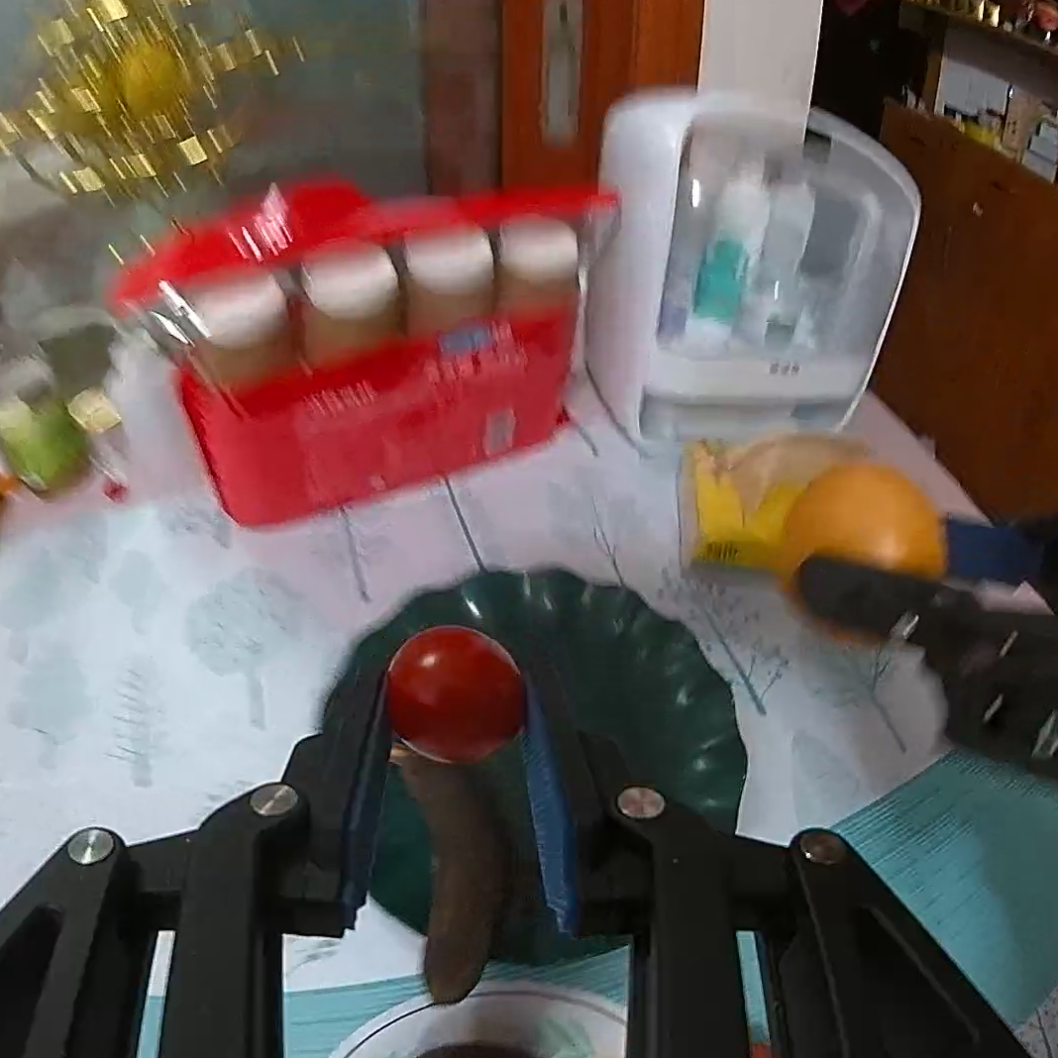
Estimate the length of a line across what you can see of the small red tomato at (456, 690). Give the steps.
Actual span ≈ 2.8 cm
Endpoints: (456, 625), (456, 763)
Span in the image = 763 − 625 = 138 px
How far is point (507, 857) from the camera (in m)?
0.269
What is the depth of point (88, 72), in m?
0.322
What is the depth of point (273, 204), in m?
0.314
